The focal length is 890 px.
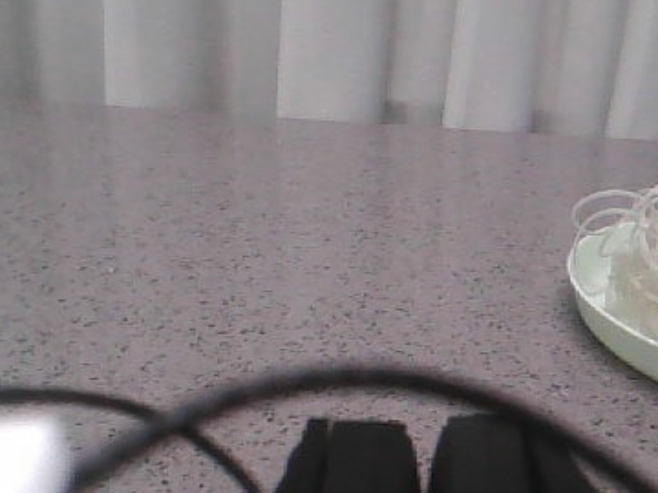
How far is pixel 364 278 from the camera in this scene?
0.417 meters

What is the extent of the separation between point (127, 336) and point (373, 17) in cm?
42.0

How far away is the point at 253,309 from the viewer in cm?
38.2

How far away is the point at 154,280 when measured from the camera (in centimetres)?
40.9

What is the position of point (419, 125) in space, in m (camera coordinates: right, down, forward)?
(0.073, -0.098, 0.720)

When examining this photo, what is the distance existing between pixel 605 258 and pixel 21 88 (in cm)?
53.2

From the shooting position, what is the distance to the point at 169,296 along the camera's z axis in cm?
39.2

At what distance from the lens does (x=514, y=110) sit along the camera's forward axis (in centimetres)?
70.8

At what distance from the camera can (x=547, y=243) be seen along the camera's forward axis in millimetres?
468

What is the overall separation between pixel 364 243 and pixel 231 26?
336mm

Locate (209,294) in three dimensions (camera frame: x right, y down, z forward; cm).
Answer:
(-5.1, 2.1, 39.5)

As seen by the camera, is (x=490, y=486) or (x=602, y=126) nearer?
(x=490, y=486)

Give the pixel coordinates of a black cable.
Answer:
(386, 378)

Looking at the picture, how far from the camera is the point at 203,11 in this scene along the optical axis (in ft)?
2.372

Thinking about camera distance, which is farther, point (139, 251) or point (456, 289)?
point (139, 251)

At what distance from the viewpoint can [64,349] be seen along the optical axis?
0.346m

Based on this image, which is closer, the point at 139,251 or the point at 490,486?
the point at 490,486

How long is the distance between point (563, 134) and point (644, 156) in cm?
10.1
